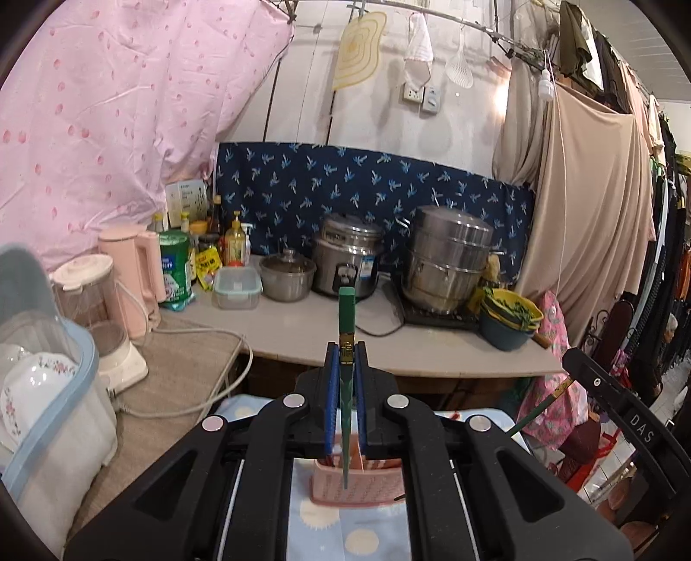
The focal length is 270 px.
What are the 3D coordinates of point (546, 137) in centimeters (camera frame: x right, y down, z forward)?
(90.7, -64.7, 81.7)

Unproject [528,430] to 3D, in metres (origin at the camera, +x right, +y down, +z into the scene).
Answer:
(0.753, 0.623, 0.775)

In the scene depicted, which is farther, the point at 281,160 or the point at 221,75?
the point at 281,160

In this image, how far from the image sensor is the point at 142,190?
1.865 feet

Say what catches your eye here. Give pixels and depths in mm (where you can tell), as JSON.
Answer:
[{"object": "counter", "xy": [302, 327], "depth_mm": 721}, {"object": "rice cooker", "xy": [347, 258], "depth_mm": 841}, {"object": "dish box", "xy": [47, 388]}, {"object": "blender", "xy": [99, 311]}, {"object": "steamer pot", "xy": [449, 258], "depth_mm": 749}, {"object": "pink perforated utensil holder", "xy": [358, 485], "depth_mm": 275}]

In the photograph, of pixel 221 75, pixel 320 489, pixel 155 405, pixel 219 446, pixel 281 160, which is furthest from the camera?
pixel 281 160

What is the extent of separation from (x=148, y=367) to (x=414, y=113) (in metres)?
1.310

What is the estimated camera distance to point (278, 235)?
3.784 ft

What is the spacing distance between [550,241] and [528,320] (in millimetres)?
548

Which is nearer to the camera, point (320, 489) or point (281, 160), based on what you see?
point (320, 489)

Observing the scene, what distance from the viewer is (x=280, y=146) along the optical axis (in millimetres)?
956

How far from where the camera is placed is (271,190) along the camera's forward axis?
1.041m

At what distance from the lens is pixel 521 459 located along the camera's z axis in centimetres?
4.3

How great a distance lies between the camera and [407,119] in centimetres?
101.2

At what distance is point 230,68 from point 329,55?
18.47 inches

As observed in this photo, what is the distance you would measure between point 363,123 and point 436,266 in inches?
28.46

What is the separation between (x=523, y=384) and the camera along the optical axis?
2.723ft

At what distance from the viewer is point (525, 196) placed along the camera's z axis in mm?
995
